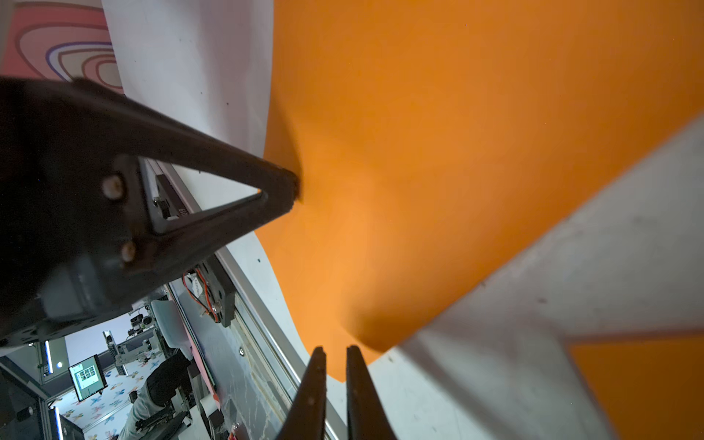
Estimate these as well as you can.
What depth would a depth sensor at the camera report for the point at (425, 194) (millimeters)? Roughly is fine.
72 millimetres.

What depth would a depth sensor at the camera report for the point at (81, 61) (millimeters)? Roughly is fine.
366 millimetres.

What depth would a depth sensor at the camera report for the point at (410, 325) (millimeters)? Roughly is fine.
92 millimetres.

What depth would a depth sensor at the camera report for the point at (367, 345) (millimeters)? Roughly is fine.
113 millimetres.

